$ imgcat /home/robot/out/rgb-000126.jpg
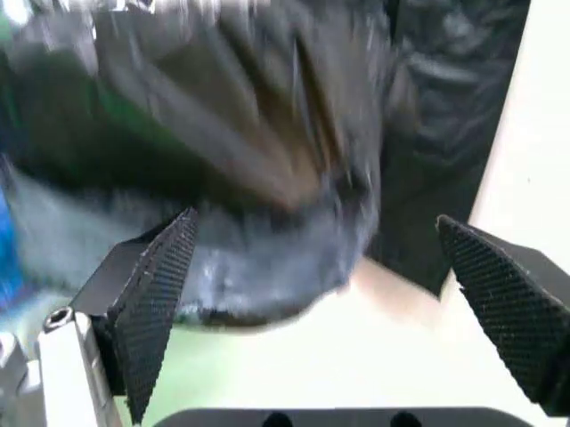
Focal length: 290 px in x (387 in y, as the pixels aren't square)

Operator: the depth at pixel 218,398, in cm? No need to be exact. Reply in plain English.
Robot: The depth of pixel 218,398 is 55 cm.
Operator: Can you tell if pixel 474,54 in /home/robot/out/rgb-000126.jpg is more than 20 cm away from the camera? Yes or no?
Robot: Yes
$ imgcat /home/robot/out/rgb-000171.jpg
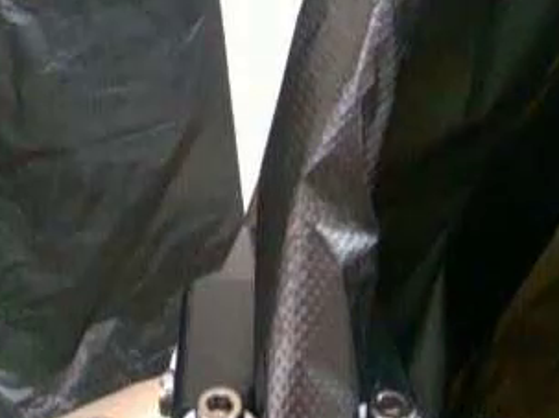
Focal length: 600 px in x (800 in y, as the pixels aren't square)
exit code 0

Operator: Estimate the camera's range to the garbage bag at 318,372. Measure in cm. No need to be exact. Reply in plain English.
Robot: Seen from the camera, the garbage bag at 318,372 lies at a depth of 9 cm.
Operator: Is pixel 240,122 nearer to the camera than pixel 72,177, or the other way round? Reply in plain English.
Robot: Out of pixel 72,177 and pixel 240,122, closest to the camera is pixel 72,177.
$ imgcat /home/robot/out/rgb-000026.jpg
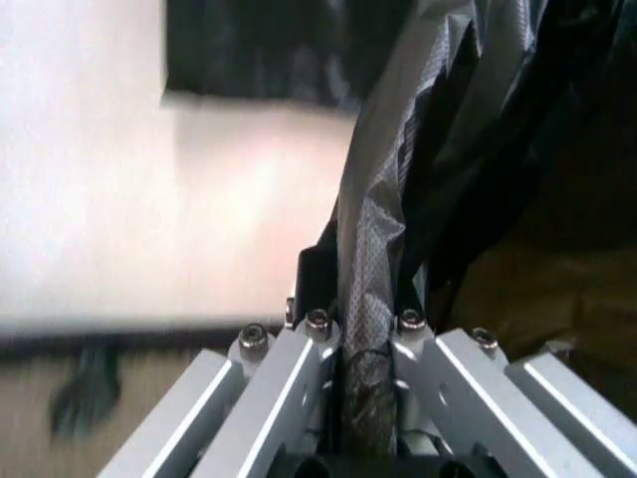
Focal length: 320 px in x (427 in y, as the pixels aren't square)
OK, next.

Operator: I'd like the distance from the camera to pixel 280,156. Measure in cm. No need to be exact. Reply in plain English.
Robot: Pixel 280,156 has a depth from the camera of 35 cm.
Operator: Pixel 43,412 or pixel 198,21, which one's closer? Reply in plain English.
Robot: Between pixel 198,21 and pixel 43,412, the one more in the foreground is pixel 198,21.
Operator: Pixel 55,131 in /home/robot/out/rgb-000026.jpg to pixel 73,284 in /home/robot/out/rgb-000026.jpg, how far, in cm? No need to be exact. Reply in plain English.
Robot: Pixel 55,131 in /home/robot/out/rgb-000026.jpg and pixel 73,284 in /home/robot/out/rgb-000026.jpg are 14 cm apart.
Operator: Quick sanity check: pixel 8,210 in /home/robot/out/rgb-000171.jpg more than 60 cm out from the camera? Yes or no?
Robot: No
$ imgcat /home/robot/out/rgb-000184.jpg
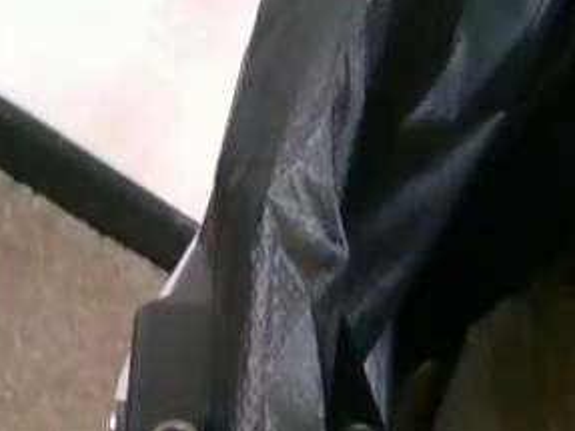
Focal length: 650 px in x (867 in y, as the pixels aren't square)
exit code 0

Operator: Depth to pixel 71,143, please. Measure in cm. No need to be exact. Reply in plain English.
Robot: The distance from the camera to pixel 71,143 is 45 cm.
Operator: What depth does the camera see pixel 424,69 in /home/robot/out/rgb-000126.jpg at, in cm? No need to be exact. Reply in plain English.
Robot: The z-distance from the camera to pixel 424,69 in /home/robot/out/rgb-000126.jpg is 38 cm.
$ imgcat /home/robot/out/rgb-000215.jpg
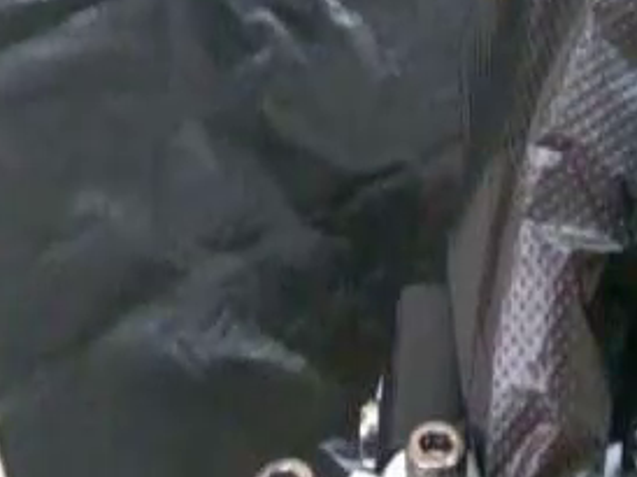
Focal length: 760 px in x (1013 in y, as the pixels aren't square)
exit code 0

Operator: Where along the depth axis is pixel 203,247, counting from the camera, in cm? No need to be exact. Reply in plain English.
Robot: The range from the camera to pixel 203,247 is 34 cm.
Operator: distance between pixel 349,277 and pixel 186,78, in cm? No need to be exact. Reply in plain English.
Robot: As the crow flies, pixel 349,277 to pixel 186,78 is 11 cm.
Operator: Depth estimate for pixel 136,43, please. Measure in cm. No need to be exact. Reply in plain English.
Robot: The distance from the camera to pixel 136,43 comes out to 32 cm.
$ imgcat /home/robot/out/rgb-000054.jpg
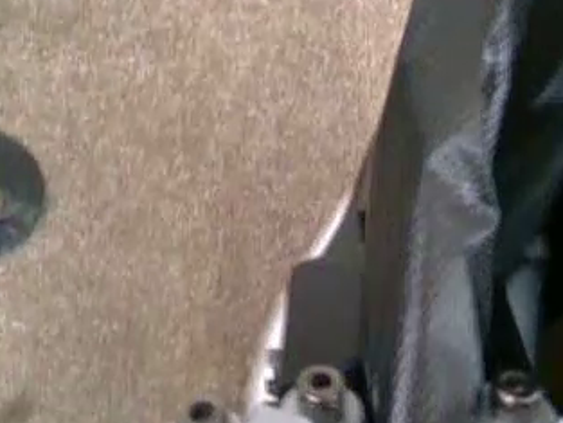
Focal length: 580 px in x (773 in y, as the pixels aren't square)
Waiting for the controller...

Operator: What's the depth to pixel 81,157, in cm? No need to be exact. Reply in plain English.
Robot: Along the camera's viewing axis, pixel 81,157 is 35 cm out.
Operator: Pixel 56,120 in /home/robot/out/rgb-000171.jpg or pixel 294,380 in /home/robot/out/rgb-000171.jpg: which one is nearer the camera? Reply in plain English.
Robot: From the camera's viewpoint, the closer of pixel 56,120 in /home/robot/out/rgb-000171.jpg and pixel 294,380 in /home/robot/out/rgb-000171.jpg is pixel 294,380 in /home/robot/out/rgb-000171.jpg.
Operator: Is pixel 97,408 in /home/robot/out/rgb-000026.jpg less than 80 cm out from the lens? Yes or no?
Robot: Yes
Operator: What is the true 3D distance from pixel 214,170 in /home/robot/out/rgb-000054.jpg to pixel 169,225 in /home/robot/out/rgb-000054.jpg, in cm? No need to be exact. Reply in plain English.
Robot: The distance from pixel 214,170 in /home/robot/out/rgb-000054.jpg to pixel 169,225 in /home/robot/out/rgb-000054.jpg is 4 cm.
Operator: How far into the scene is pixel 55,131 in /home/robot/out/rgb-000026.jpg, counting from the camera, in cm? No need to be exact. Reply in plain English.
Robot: In camera coordinates, pixel 55,131 in /home/robot/out/rgb-000026.jpg has a depth of 29 cm.
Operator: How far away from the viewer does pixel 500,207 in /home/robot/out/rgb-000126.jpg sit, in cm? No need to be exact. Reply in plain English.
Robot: Pixel 500,207 in /home/robot/out/rgb-000126.jpg sits 37 cm from the camera.
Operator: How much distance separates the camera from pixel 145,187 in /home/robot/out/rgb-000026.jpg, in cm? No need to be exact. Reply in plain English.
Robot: The camera is separated from pixel 145,187 in /home/robot/out/rgb-000026.jpg by 33 cm.
